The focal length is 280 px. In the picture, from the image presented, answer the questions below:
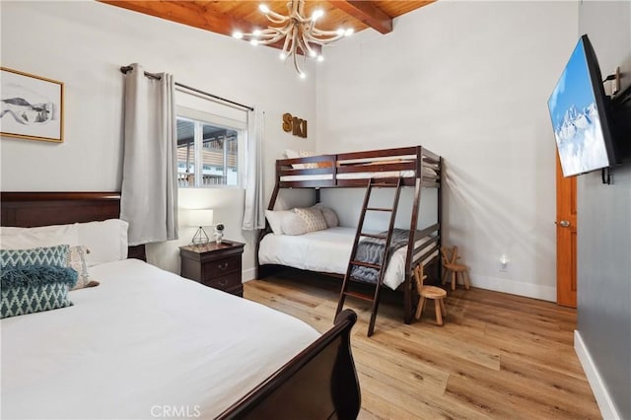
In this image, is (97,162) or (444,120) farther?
(444,120)

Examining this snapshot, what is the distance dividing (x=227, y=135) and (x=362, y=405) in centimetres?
327

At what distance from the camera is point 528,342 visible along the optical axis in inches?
89.6

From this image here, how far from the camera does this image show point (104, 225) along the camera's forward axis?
224 centimetres

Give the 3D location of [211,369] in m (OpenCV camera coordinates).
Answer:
(-0.33, 0.51, 0.91)

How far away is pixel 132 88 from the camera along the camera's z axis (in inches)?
100.0

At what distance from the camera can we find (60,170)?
2.25m

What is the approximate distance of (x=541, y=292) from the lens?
10.4 feet

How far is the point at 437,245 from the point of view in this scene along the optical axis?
3.66 metres

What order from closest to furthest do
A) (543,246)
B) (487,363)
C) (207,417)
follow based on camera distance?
(207,417), (487,363), (543,246)

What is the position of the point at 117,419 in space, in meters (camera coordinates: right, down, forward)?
(-0.49, 0.52, 0.70)

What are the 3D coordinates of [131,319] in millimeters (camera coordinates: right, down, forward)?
(-819, 489, 1256)

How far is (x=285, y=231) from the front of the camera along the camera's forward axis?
12.0ft

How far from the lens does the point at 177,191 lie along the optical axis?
2936 mm

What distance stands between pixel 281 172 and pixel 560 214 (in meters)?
3.32

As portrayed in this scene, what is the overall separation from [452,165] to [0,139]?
4360mm

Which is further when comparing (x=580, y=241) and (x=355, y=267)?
(x=355, y=267)

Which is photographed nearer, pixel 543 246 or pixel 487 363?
pixel 487 363

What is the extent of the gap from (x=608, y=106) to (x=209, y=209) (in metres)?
3.21

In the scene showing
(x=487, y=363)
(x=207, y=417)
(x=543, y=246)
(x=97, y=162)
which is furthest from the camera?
(x=543, y=246)

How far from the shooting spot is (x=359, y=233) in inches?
113

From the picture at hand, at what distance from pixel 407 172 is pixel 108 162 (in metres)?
2.86

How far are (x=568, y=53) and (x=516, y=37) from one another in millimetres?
555
